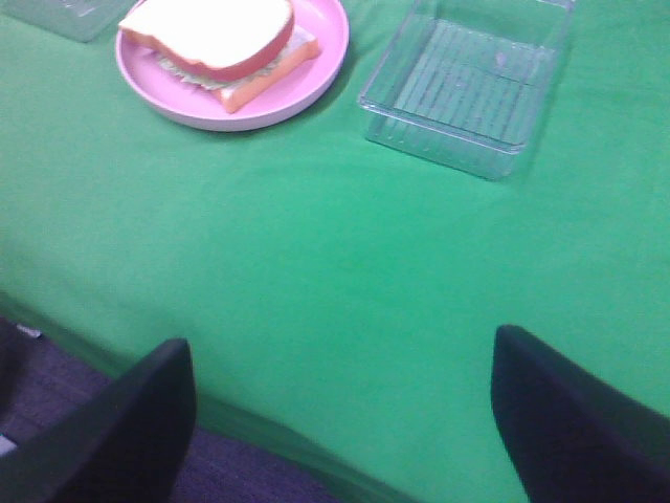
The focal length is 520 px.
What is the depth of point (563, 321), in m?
0.360
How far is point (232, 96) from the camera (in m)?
0.447
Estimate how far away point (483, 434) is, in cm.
32.3
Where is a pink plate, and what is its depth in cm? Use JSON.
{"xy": [184, 104], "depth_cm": 45.2}
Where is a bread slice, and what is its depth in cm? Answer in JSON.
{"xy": [217, 39], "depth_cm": 43.0}
